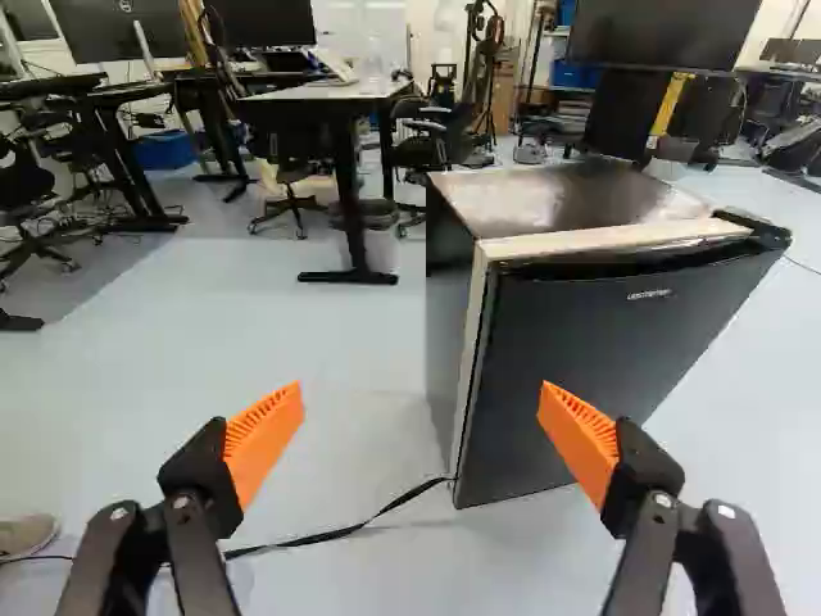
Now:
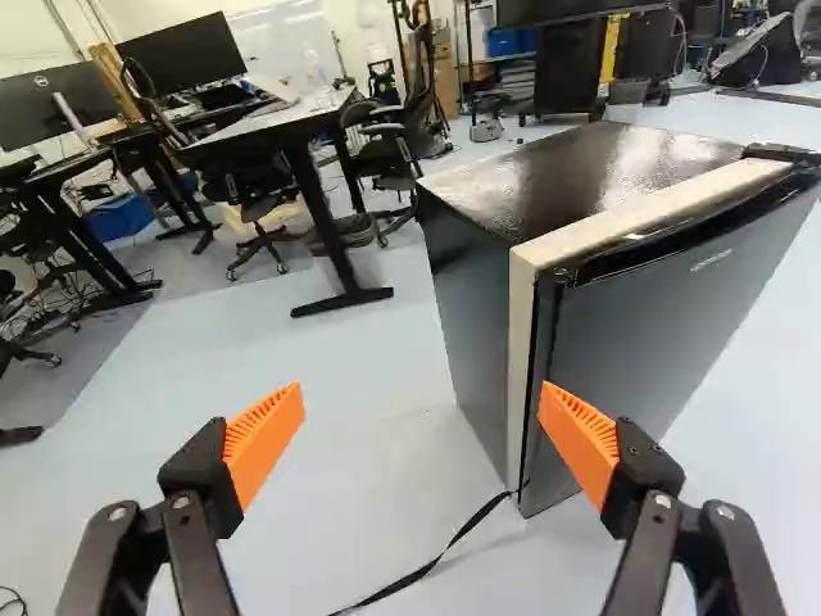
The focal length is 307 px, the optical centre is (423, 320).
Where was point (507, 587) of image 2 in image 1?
[421, 563]
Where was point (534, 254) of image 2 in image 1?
[491, 248]
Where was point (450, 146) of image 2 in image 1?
[492, 160]
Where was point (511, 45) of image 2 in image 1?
[575, 78]
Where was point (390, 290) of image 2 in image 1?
[395, 278]
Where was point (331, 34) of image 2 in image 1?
[406, 27]
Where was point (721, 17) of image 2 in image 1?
[787, 100]
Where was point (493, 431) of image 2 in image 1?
[445, 420]
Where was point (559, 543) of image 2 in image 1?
[480, 538]
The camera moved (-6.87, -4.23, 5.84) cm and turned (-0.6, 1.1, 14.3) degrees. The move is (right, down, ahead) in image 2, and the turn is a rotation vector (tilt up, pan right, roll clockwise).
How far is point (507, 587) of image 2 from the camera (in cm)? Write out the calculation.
Match in image 1: (421, 563)
Lens distortion: small
Corrected for the turn = (421, 563) rotated by (0.6, -1.1, -14.3) degrees = (474, 551)
Disparity in y = 551 − 587 = -36 px
Pixels from centre = 551 − 320 = 231 px
Depth = (focal length × move down − pixels from centre × move ahead) ÷ disparity = (307 × (-4.23) − 231 × 5.84) ÷ (-36) = (-1298.61 − 1349.04) ÷ (-36) = -2647.65 ÷ (-36) = 73.5 cm
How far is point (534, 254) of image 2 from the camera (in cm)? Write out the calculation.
Match in image 1: (491, 248)
Lens distortion: small
Corrected for the turn = (491, 248) rotated by (0.6, -1.1, -14.3) degrees = (465, 231)
Disparity in x = 465 − 534 = -69 px
Pixels from centre = 465 − 423 = 42 px
Depth = (focal length × move right − pixels from centre × move ahead) ÷ disparity = (307 × (-6.87) − 42 × 5.84) ÷ (-69) = (-2109.09 − 245.28) ÷ (-69) = -2354.37 ÷ (-69) = 34.1 cm
